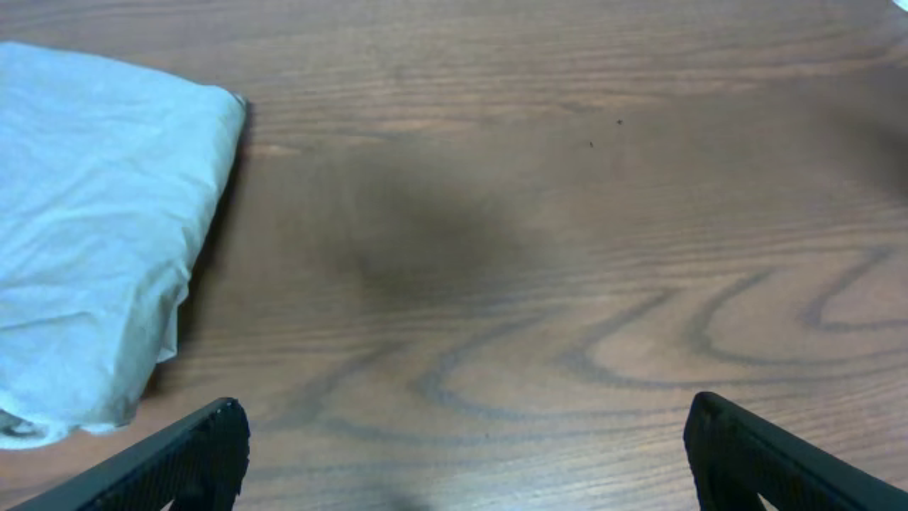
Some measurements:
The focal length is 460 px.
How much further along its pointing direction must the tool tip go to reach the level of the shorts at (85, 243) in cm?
19.1
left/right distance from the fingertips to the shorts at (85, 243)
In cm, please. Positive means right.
-23.5
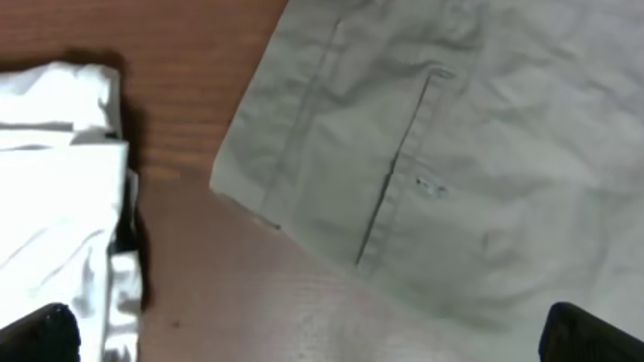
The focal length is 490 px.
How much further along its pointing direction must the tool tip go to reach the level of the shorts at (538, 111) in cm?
22.6
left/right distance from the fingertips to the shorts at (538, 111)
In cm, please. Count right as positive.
15.4
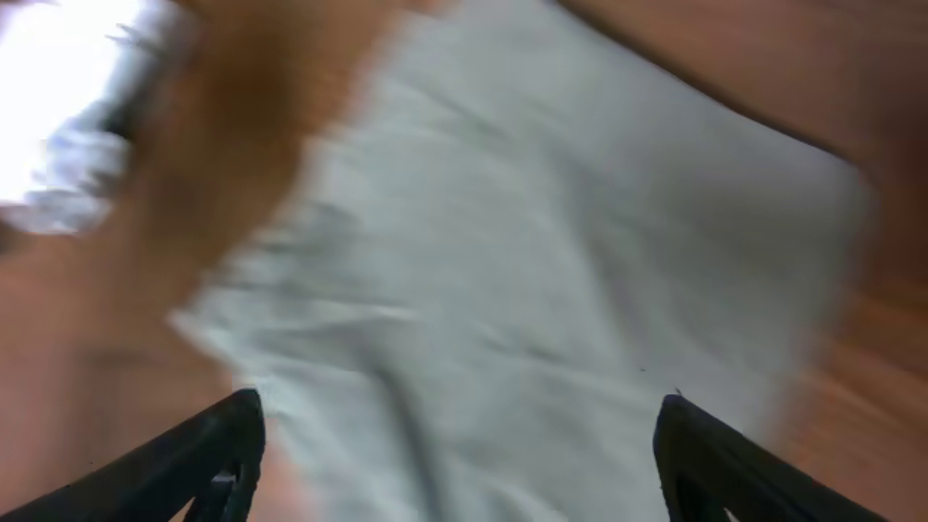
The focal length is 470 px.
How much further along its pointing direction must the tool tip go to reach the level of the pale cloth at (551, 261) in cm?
17.5
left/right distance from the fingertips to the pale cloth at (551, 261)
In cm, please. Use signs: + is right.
5.2
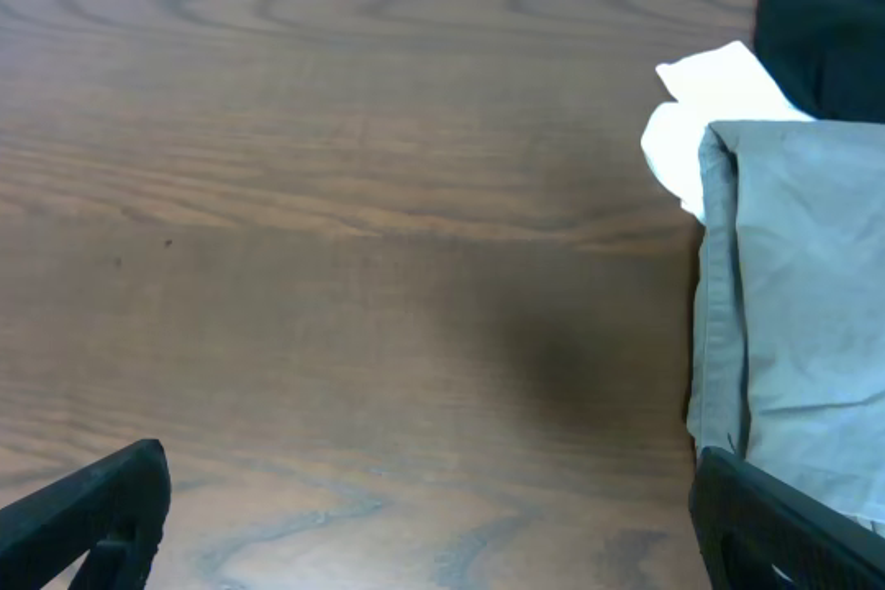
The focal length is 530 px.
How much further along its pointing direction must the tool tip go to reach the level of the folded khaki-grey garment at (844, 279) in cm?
20.1
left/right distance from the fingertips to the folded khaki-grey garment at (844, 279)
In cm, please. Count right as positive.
23.2
